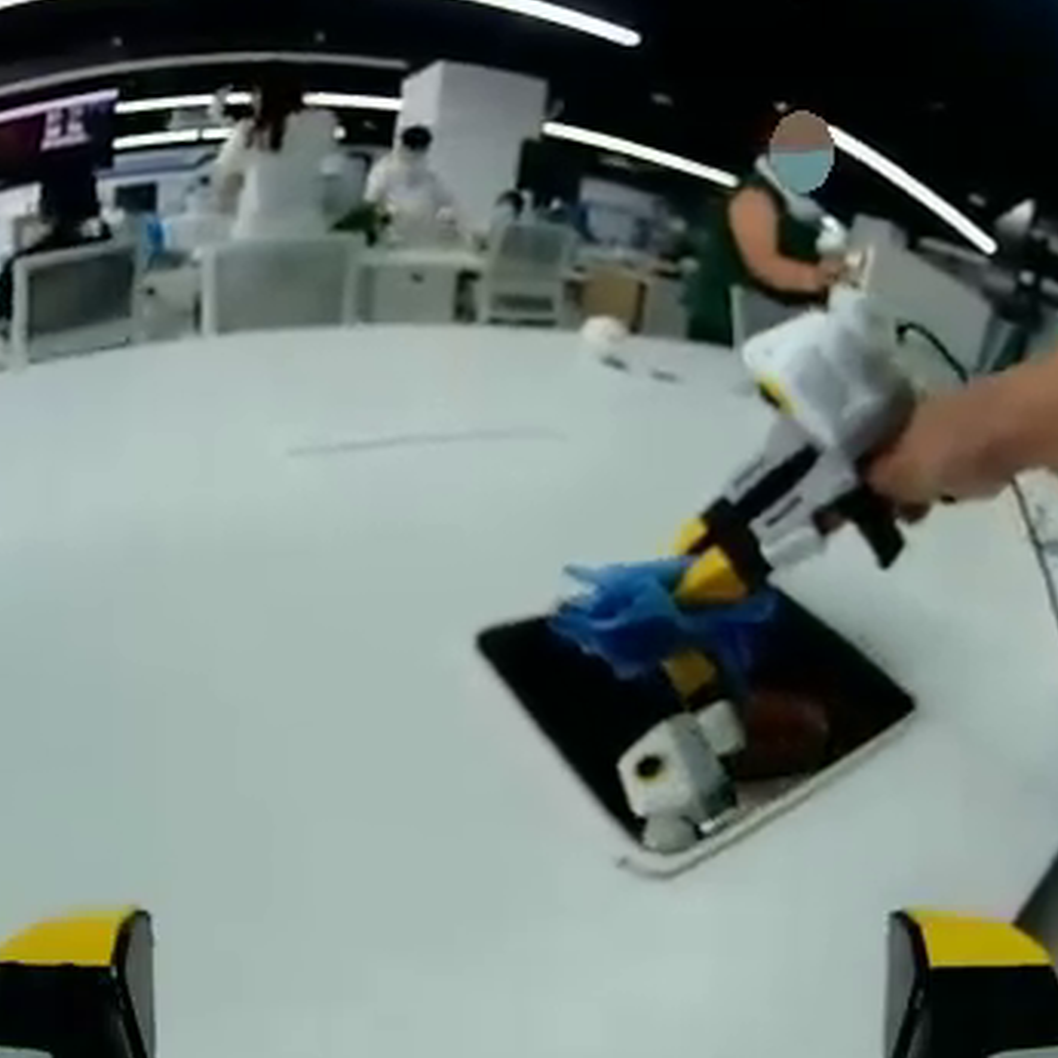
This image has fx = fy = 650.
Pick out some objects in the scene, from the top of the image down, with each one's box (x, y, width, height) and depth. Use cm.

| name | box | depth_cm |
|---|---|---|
| computer monitor | [113, 181, 46, 37] | 446.3 |
| white office chair | [478, 224, 99, 104] | 280.6 |
| white office chair | [199, 236, 163, 98] | 155.7 |
| white office chair | [12, 236, 129, 132] | 148.3 |
| brown object | [583, 267, 61, 64] | 407.9 |
| white office chair | [730, 285, 86, 62] | 146.5 |
| blue glove | [549, 555, 227, 129] | 34.6 |
| black tray | [478, 592, 436, 251] | 30.2 |
| brown object | [730, 690, 101, 92] | 30.6 |

